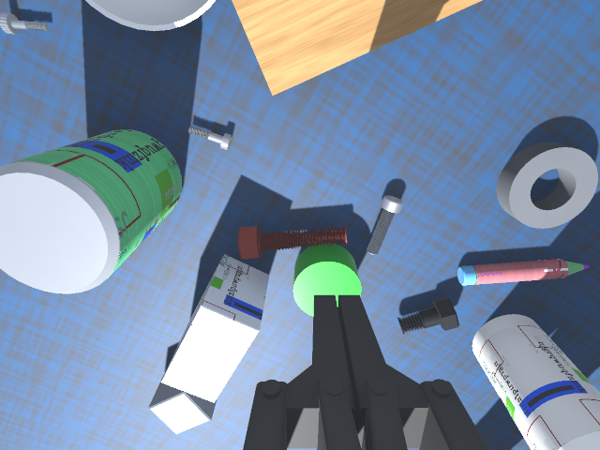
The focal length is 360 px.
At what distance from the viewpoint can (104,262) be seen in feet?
0.605

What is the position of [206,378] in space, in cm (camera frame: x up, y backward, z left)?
(-11.4, -26.4, 6.9)

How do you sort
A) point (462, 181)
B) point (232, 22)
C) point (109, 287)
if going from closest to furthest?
1. point (232, 22)
2. point (462, 181)
3. point (109, 287)

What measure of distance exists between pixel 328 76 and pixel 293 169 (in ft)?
0.232

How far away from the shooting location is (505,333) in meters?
0.311

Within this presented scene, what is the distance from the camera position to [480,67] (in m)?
0.246

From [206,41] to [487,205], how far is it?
0.801 feet

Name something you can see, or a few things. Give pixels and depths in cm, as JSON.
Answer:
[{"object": "box", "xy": [218, 330], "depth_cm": 24.6}, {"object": "bolt", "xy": [264, 241], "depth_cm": 28.1}, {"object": "cylinder", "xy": [323, 275], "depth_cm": 27.6}, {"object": "can", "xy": [83, 208], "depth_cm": 17.3}]

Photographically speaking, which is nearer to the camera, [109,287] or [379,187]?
[379,187]

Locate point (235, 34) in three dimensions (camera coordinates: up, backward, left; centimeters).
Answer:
(12.8, -23.9, 4.3)

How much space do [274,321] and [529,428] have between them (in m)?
0.211

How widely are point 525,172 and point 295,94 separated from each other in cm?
17.4

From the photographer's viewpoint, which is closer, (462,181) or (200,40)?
(200,40)

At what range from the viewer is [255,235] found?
10.87 inches

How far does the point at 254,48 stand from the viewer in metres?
0.161

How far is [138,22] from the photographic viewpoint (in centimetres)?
21.8

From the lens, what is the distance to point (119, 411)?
15.14 inches

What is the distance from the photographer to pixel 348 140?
266 millimetres
